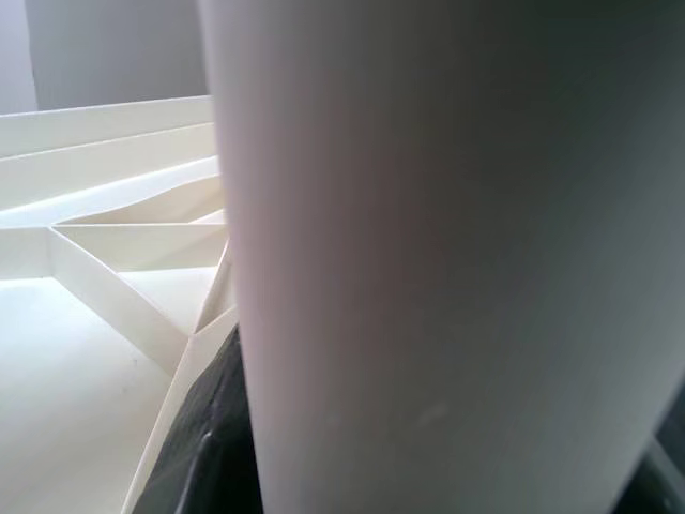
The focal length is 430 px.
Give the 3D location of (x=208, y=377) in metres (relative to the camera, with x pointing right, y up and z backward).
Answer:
(-0.022, -0.021, -0.070)

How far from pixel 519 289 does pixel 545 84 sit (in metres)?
0.022

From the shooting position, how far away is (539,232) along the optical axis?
0.157 ft

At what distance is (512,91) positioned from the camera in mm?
44

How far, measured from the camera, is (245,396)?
2.59 inches

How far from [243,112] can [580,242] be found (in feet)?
0.142

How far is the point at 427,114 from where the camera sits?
0.045 m

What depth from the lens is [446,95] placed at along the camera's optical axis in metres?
0.045

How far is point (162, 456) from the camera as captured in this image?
62 millimetres

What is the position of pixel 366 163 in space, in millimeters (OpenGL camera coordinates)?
(3, 10, -48)

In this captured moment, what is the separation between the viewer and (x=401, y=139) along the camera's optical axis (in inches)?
1.83

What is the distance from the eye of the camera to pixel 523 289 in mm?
50

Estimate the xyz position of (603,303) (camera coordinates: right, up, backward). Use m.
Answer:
(0.031, -0.006, -0.051)

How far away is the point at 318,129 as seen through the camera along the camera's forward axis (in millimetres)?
49

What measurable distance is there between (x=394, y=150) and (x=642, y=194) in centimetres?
2.8

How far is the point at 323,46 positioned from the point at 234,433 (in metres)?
0.053
